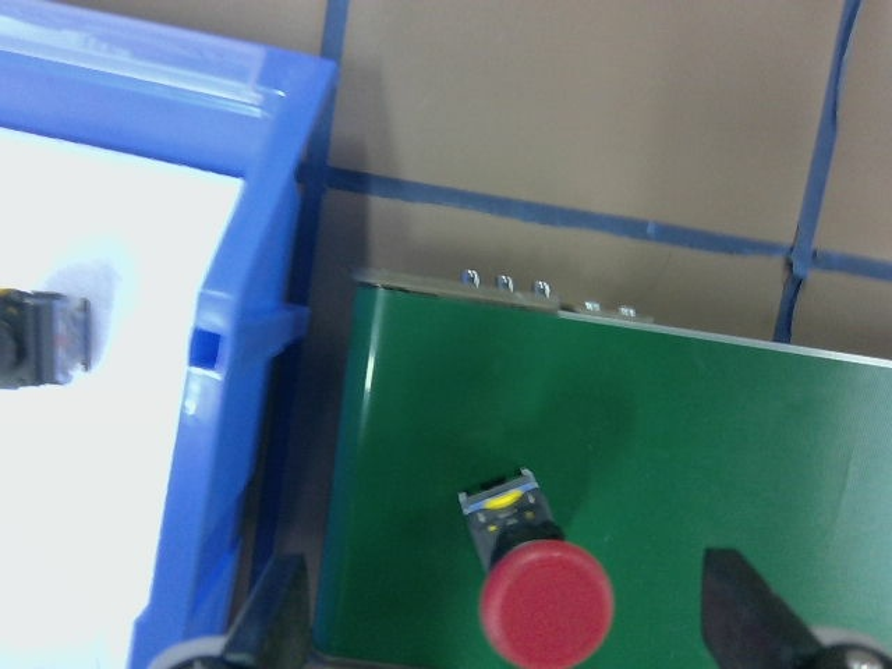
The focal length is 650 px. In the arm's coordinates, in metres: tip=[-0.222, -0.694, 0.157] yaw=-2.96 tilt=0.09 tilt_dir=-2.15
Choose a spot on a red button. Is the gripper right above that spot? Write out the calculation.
Red button: at (547, 600)
Going straight down, the gripper lands at: (469, 471)
Offset right in the picture ≈ 0.019 m
Offset up in the picture ≈ -0.026 m
Picture right, in the arm's axes = (cos(yaw), sin(yaw)) = (cos(-2.96), sin(-2.96)) = (-0.984, -0.181)
Picture up, in the arm's axes = (-sin(yaw), cos(yaw)) = (0.181, -0.984)
Move = offset right × picture right + offset up × picture up = 0.019 × (-0.984, -0.181) + (-0.026) × (0.181, -0.984) = (-0.023, 0.022) m
Target = tip + move = (-0.222, -0.694) + (-0.023, 0.022) = (-0.245, -0.672) m
Length of the move = √((-0.023)² + 0.022²) = 0.032 m
Lined up (within 0.02 m)? 0.032 ≥ 0.02, so no
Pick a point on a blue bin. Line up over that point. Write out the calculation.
Blue bin: at (177, 96)
Going straight down, the gripper lands at: (469, 471)
Offset right in the picture ≈ -0.107 m
Offset up in the picture ≈ 0.145 m
Picture right, in the arm's axes = (cos(yaw), sin(yaw)) = (cos(-2.96), sin(-2.96)) = (-0.984, -0.181)
Picture up, in the arm's axes = (-sin(yaw), cos(yaw)) = (0.181, -0.984)
Move = offset right × picture right + offset up × picture up = -0.107 × (-0.984, -0.181) + 0.145 × (0.181, -0.984) = (0.132, -0.123) m
Target = tip + move = (-0.222, -0.694) + (0.132, -0.123) = (-0.090, -0.817) m
Length of the move = √(0.132² + (-0.123)²) = 0.180 m
Already lined up (within 0.02 m)? 0.180 ≥ 0.02, so no
